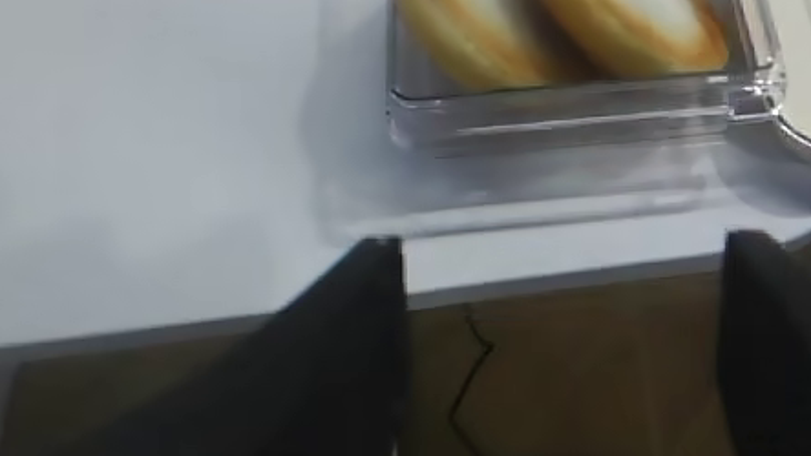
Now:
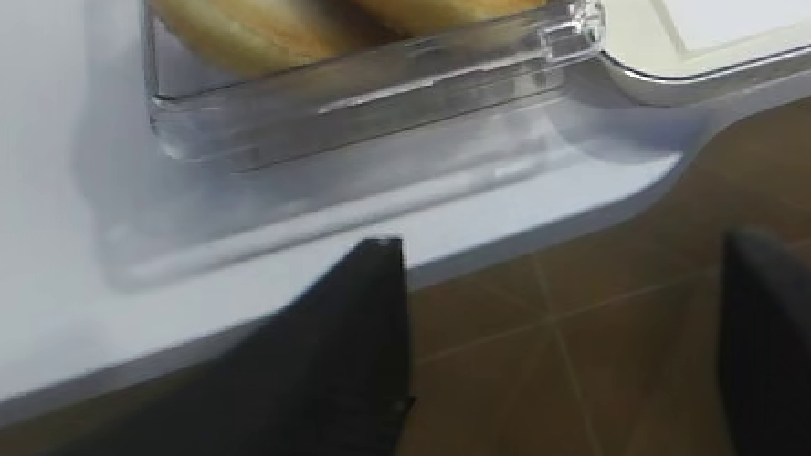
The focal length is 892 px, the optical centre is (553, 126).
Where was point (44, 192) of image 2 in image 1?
[274, 142]
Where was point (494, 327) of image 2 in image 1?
[577, 288]
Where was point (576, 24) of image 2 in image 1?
[757, 88]
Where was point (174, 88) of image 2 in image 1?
[409, 88]
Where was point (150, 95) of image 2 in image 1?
[388, 89]
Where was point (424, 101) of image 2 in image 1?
[609, 130]
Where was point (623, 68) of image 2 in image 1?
[792, 132]
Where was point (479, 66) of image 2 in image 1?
[666, 112]
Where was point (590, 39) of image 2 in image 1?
[768, 103]
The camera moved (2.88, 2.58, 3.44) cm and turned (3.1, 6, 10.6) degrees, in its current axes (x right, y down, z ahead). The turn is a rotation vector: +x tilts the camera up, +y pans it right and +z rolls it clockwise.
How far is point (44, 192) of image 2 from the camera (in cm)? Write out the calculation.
Same point in image 1: (274, 142)
Lens distortion: small
Corrected for the turn = (274, 142) rotated by (-3.1, -6, -10.6) degrees = (179, 254)
Parallax in x = 179 - 44 = 135 px
Pixels from centre = 179 - 553 = -374 px
Depth = (focal length · move right - pixels from centre · move ahead) / parallax = (892 · 2.88 - (-374) · 3.44) / 135 = (2568.96 - (-1286.56)) / 135 = 3855.52 / 135 = 28.6 cm
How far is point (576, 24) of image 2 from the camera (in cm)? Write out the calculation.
Same point in image 1: (757, 88)
Lens distortion: small
Corrected for the turn = (757, 88) rotated by (-3.1, -6, -10.6) degrees = (655, 109)
Parallax in y = 109 - 24 = 85 px
Pixels from centre = 109 - 126 = -17 px
Depth = (focal length · move down - pixels from centre · move ahead) / parallax = (892 · 2.58 - (-17) · 3.44) / 85 = (2301.36 - (-58.48)) / 85 = 2359.84 / 85 = 27.8 cm
